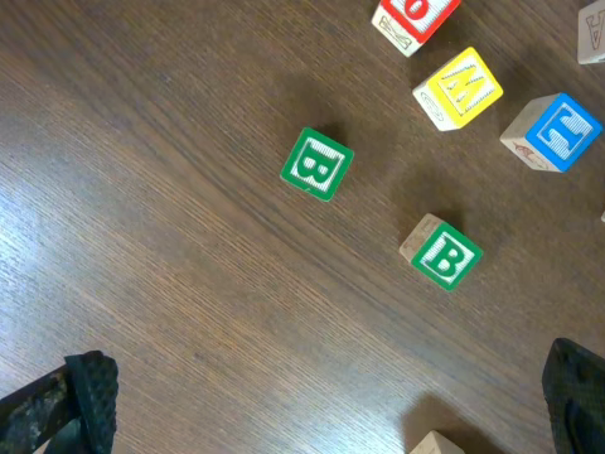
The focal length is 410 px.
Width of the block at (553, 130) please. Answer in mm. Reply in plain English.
40 mm wide.
